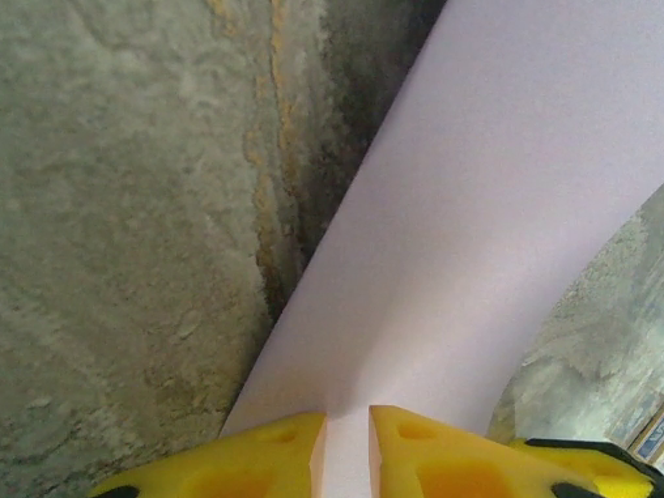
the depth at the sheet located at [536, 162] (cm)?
9.8
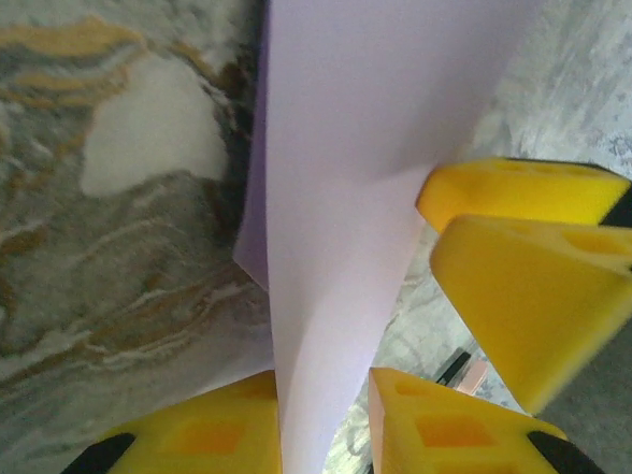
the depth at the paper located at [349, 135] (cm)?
8.8
